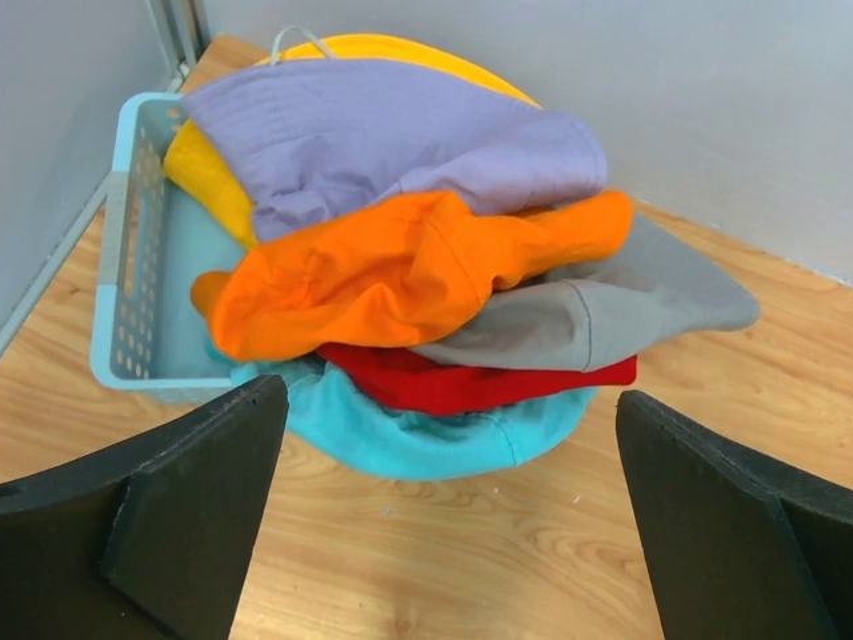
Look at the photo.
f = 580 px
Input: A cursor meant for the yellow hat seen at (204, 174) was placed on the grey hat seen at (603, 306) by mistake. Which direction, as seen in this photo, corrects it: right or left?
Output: Left
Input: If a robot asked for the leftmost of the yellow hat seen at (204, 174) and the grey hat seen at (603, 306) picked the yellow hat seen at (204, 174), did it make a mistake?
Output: No
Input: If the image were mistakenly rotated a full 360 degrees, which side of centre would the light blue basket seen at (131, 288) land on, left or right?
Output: Left
